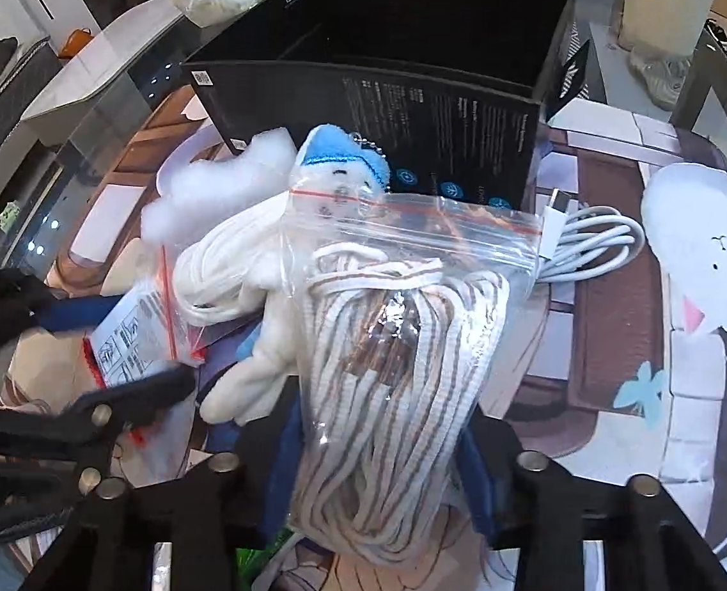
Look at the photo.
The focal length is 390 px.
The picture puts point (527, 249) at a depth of 4in.
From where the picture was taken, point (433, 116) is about 5in away.
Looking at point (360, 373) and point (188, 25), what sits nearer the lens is point (360, 373).
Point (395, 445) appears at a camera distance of 4in.
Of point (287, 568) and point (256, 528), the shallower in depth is point (256, 528).
